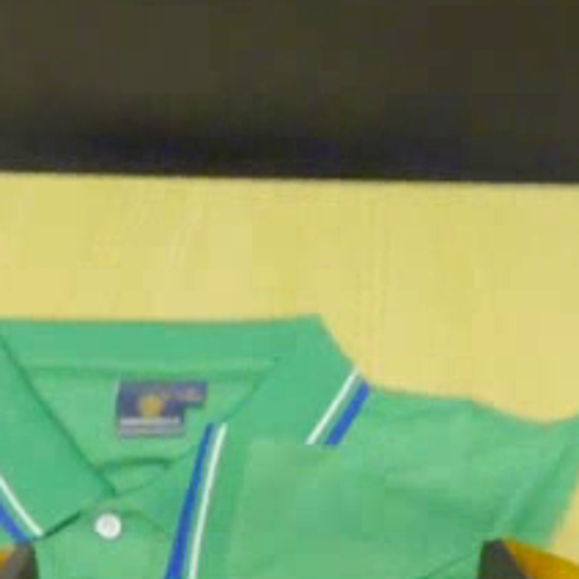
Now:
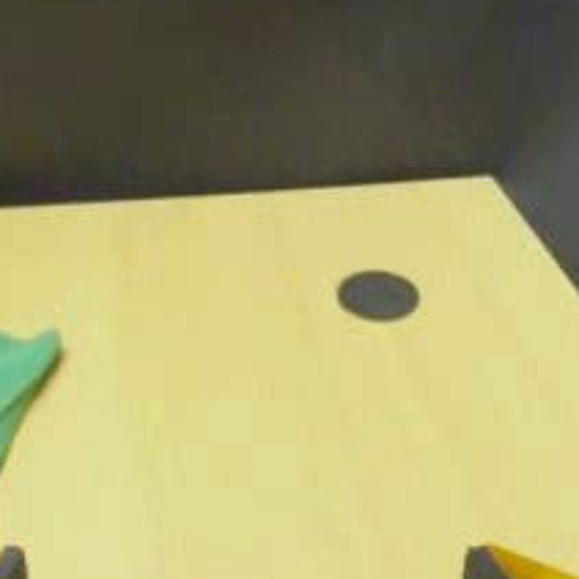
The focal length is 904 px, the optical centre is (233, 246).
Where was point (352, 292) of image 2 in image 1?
out of view
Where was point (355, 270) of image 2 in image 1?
out of view
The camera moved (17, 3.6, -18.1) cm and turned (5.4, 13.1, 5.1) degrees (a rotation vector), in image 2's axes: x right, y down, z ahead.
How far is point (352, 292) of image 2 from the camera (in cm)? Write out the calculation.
Match in image 1: out of view, so can't triangulate
Depth ≈ 55.9 cm
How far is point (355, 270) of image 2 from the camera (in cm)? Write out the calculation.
Match in image 1: out of view, so can't triangulate
Depth ≈ 57.8 cm
